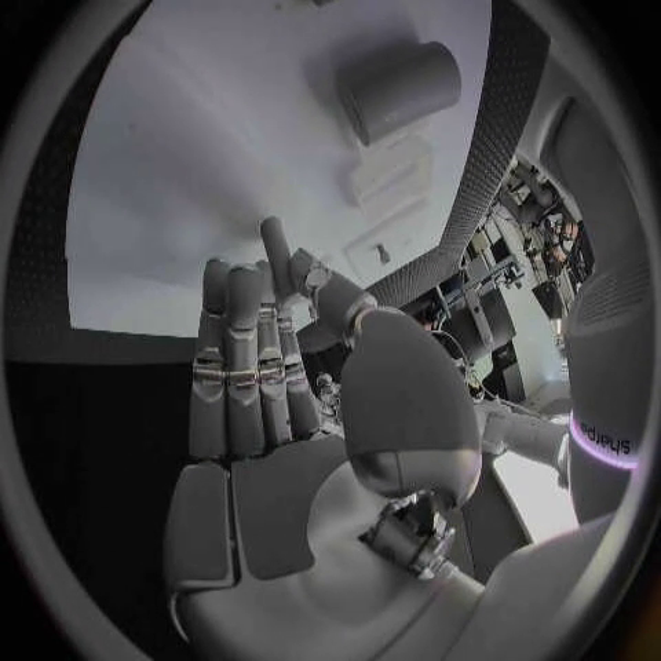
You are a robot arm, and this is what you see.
Estimate, in the real 3D scene, the distance from the spot at (x=175, y=391) to the spot at (x=212, y=149). In centimeters, please.

34.8 cm

Looking from the camera, how much further away is the spot at (x=285, y=225) than the spot at (x=255, y=150) in centimeters?

6.1 cm

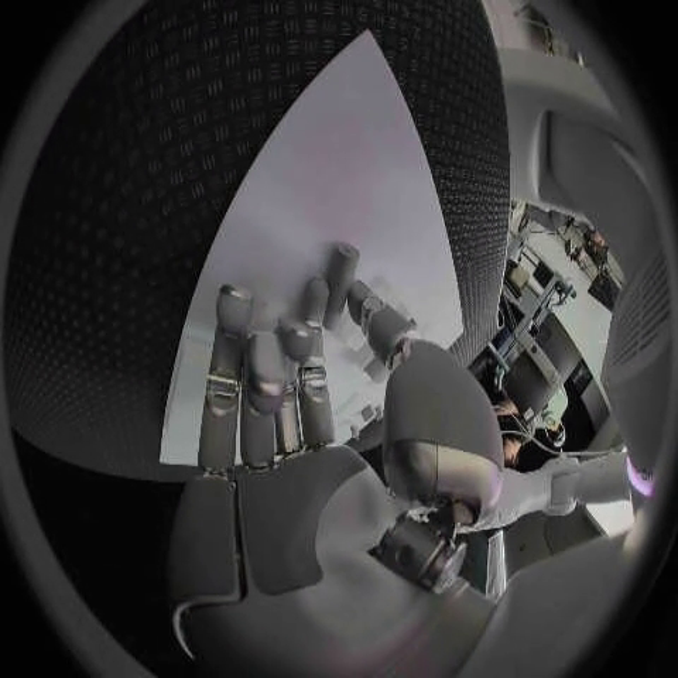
Estimate, in the real 3D scene, the distance from the spot at (x=445, y=239) to the spot at (x=199, y=328). In centimeters, please.

20.7 cm

Looking from the camera, how much further away is the spot at (x=310, y=233) than the spot at (x=226, y=164) in centimeters?

3.6 cm

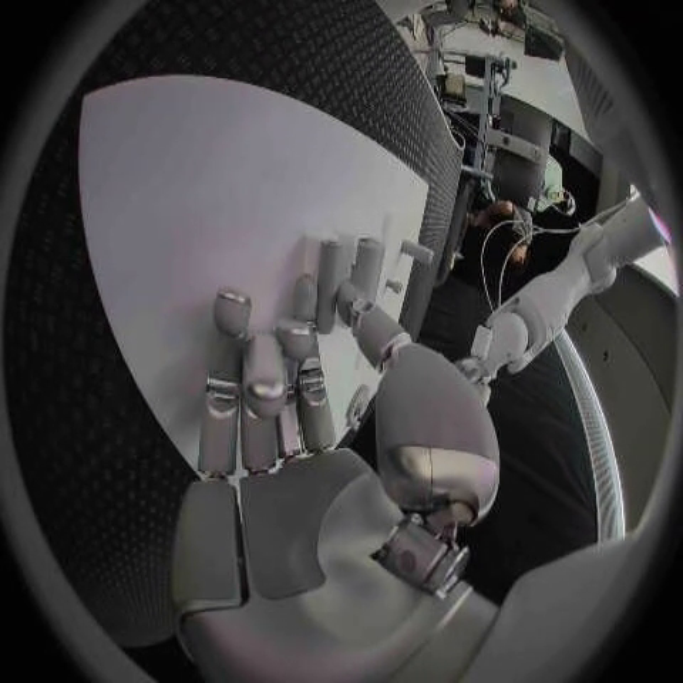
Estimate, in the real 3D scene, the distance from the spot at (x=491, y=337) to the spot at (x=198, y=226). In centimeters, please.

44.1 cm

Looking from the camera, how much further away is the spot at (x=399, y=310) than the spot at (x=198, y=226) in centimeters?

29.7 cm

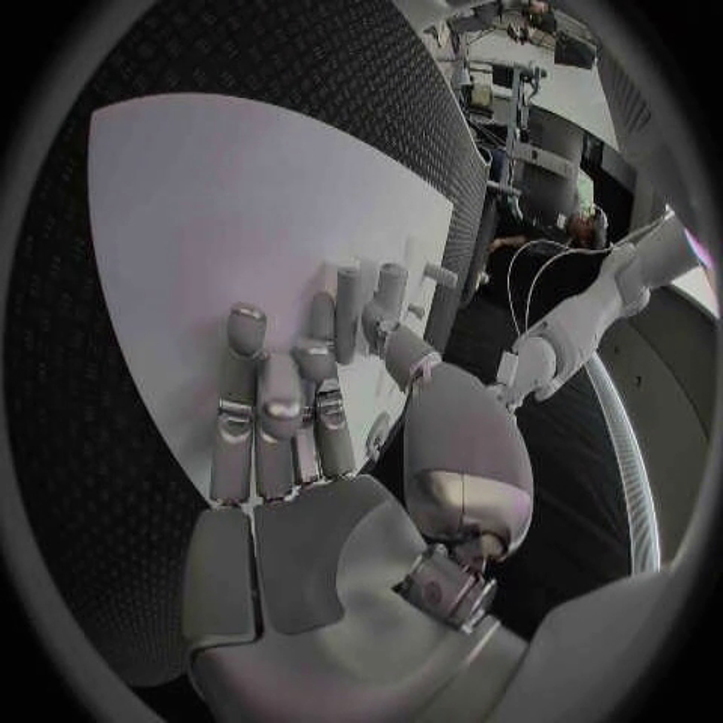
Estimate, in the real 3D scene, the distance from the spot at (x=455, y=253) to the spot at (x=350, y=157). In centimeters, please.

37.8 cm

Looking from the camera, how much further away is the spot at (x=469, y=164) than the spot at (x=356, y=292) in centimeters?

16.5 cm

